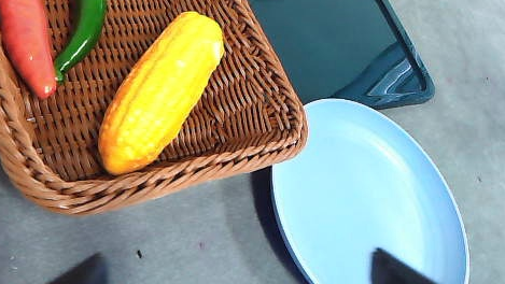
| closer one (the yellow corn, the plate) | The yellow corn |
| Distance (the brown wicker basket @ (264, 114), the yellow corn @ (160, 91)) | 8.4 cm |
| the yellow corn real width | 4.4 cm |
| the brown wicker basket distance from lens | 35.0 cm |
